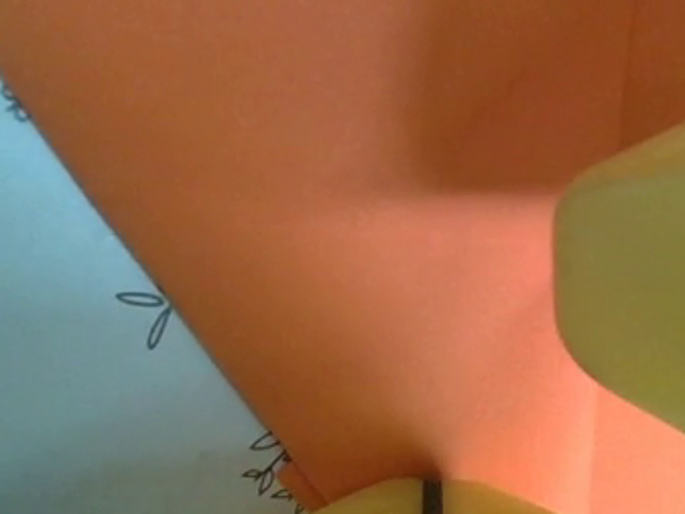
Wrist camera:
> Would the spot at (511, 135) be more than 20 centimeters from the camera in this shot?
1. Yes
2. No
2
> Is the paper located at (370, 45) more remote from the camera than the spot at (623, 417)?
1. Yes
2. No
2
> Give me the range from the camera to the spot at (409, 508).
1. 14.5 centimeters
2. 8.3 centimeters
2
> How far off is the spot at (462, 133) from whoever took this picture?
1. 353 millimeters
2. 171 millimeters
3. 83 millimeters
3
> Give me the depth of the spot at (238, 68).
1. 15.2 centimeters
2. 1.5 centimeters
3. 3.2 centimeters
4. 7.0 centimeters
4
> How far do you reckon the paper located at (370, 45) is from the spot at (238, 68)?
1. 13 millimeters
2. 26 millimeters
1
